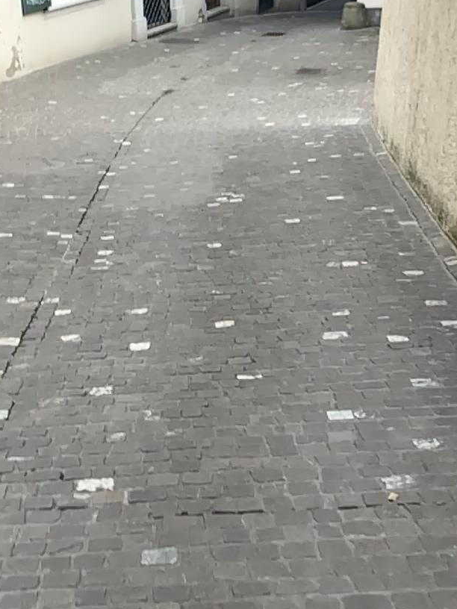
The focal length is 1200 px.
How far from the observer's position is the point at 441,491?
371cm

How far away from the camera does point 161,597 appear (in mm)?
3104

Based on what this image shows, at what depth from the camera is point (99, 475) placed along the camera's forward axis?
3.94 m

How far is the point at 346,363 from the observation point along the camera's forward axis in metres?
4.96

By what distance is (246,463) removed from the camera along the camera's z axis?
3.99 metres
